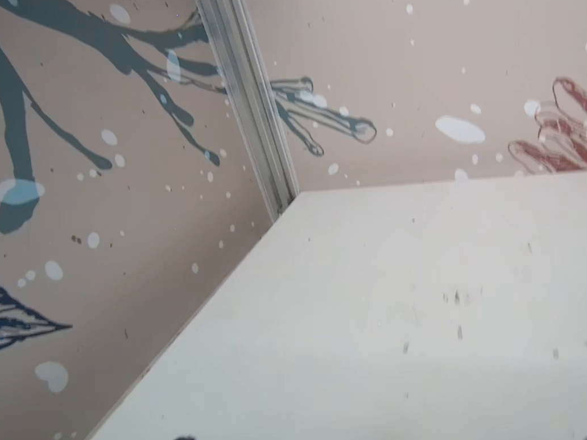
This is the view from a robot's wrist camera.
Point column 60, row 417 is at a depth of 34.8 cm.
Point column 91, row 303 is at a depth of 37.6 cm.
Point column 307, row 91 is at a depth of 53.7 cm.
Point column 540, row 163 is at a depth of 43.8 cm.
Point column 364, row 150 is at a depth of 53.7 cm.
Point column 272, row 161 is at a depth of 58.1 cm.
